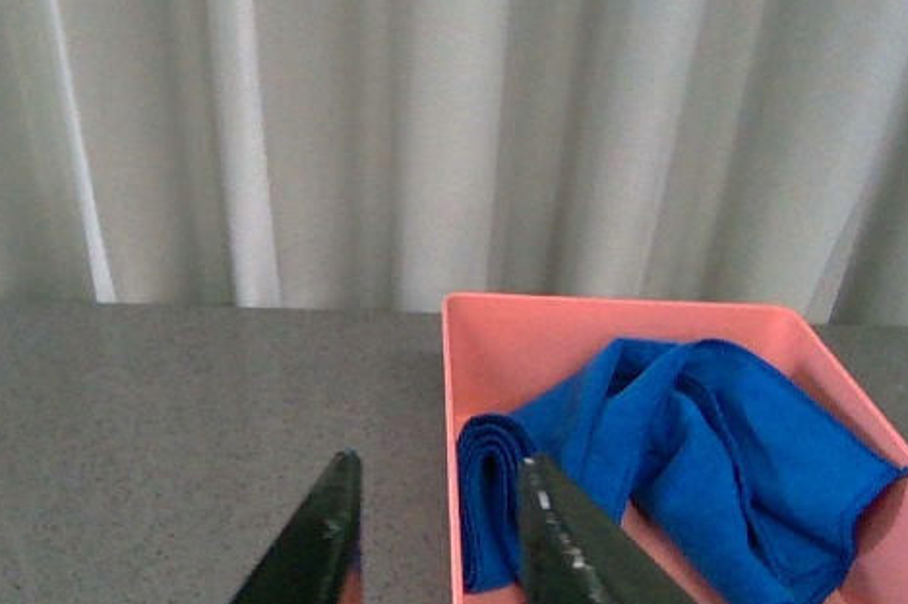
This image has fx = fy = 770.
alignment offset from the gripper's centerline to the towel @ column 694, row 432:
186 mm to the right and 222 mm down.
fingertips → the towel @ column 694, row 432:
400 mm.
